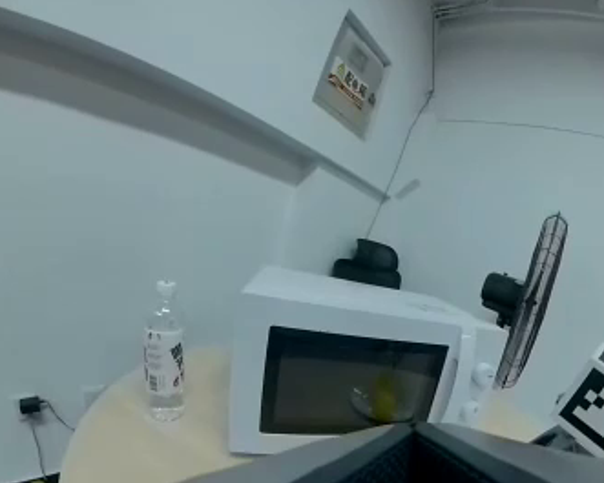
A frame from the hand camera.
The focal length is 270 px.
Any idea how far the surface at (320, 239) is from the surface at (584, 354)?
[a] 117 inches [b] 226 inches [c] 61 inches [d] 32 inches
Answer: c
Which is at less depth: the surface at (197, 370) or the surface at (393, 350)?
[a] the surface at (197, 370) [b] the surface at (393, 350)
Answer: b
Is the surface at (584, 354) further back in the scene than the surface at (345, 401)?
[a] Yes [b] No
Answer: a
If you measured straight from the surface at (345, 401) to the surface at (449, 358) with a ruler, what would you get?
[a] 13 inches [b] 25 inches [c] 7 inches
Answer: c
